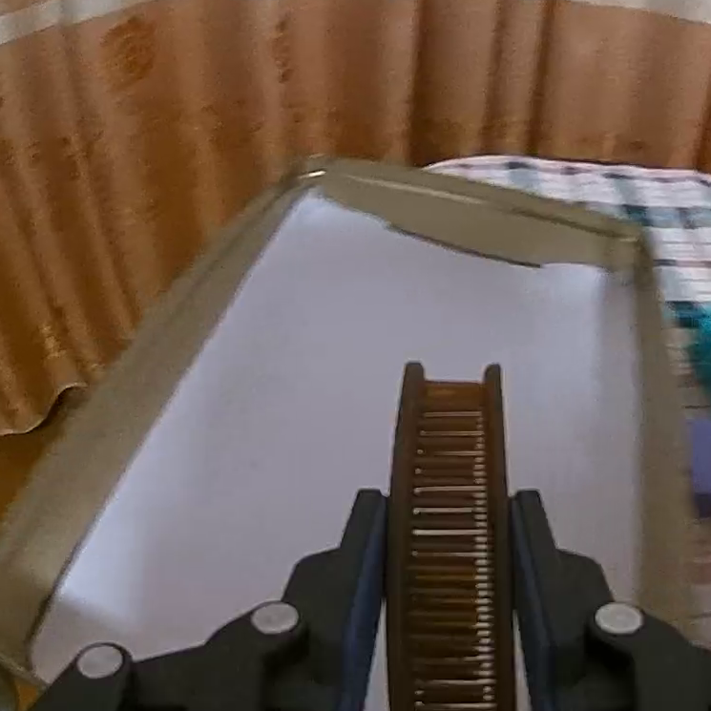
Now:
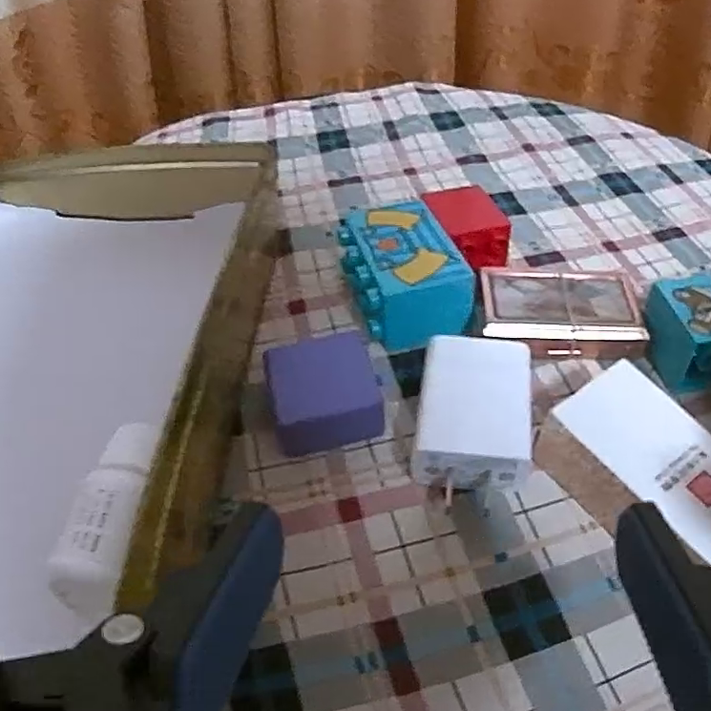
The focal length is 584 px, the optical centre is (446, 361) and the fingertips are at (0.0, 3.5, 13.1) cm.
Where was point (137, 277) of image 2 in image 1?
[480, 313]
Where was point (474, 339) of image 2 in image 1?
out of view
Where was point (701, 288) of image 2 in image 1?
out of view
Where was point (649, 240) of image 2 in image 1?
out of view
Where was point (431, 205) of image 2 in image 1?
out of view
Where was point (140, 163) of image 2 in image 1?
[478, 198]
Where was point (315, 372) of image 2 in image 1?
out of view
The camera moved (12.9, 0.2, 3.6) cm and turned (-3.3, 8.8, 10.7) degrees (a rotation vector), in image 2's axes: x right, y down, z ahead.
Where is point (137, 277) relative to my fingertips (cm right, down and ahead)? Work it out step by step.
Same point in image 1: (480, 313)
Lens distortion: too large to triangulate
Estimated depth ≈ 25.6 cm
Right of the camera ≈ -15.1 cm
Down from the camera ≈ -4.1 cm
Offset = (right, down, depth) − fingertips = (-15.1, -4.1, 25.6) − (0.0, 3.5, 13.1) = (-15.1, -7.6, 12.5) cm
If I closed now, would that point be between the fingertips? no
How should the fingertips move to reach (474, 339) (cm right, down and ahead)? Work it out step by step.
Same point in image 1: out of view, so can't triangulate
Estimated depth ≈ 21.8 cm
Right of the camera = (x − centre x) × depth / focal length = (474 − 446) × 21.8 / 584 = 1.0 cm
Down from the camera = (y − centre y) × depth / focal length = (339 − 361) × 21.8 / 584 = -0.8 cm
Offset = (right, down, depth) − fingertips = (1.0, -0.8, 21.8) − (0.0, 3.5, 13.1) = (1.0, -4.3, 8.7) cm
If I closed now, would that point be between the fingertips? no
